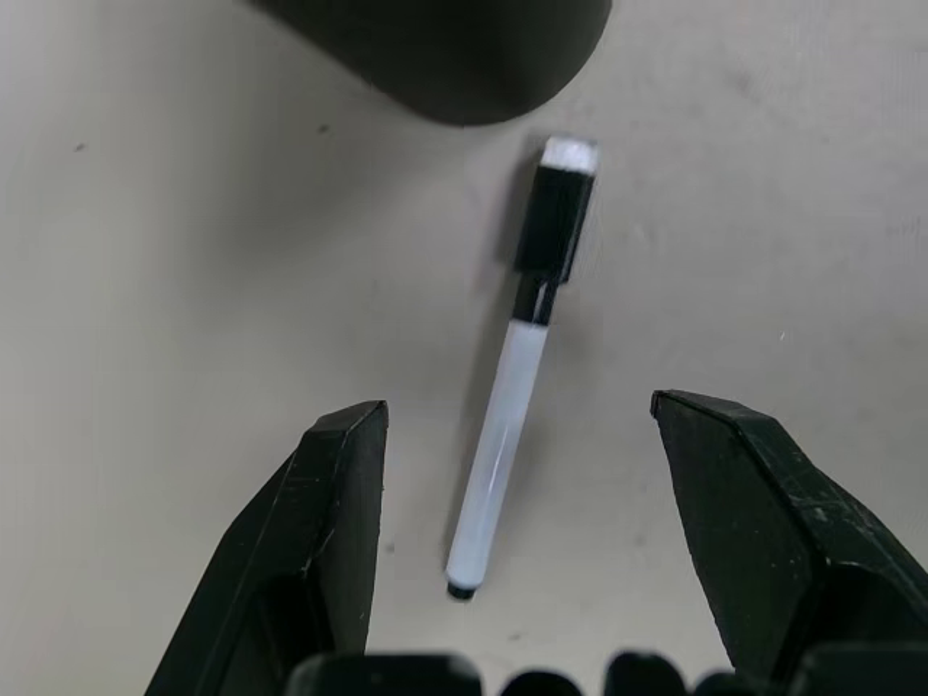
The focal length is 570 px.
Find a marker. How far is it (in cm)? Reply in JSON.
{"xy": [566, 174], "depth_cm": 11.8}
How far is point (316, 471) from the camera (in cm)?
7.3
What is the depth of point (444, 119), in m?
0.125
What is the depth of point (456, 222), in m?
0.130
